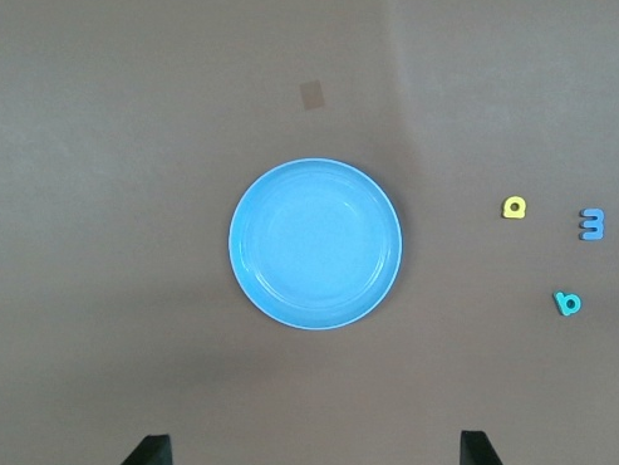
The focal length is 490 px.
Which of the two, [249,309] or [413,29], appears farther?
[249,309]

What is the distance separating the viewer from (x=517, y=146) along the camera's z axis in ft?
1.806

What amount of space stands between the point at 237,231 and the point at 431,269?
0.232m

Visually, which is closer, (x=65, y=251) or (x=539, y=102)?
(x=539, y=102)

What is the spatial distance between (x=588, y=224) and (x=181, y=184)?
482 mm

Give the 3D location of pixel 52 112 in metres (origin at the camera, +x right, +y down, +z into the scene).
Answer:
(-0.295, -0.137, 0.591)

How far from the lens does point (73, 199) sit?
600mm

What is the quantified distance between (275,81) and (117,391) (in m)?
0.428

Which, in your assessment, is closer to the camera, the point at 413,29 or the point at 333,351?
the point at 413,29

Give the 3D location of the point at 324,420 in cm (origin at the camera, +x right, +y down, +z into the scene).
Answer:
(1.9, 23.8, 60.5)

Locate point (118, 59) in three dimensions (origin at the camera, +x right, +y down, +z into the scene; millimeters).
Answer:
(-215, -195, 578)

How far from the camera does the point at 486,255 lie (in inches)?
22.31

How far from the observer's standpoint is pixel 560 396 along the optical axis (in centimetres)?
57.7

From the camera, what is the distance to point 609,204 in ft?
1.797

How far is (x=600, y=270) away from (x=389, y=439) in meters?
0.334

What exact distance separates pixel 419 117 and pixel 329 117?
0.104 m

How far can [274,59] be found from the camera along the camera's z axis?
1.847ft

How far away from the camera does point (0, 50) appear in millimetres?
588

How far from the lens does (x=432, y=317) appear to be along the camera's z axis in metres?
0.580

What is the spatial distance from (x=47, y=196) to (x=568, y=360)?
0.662 meters

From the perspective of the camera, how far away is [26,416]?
0.636 meters
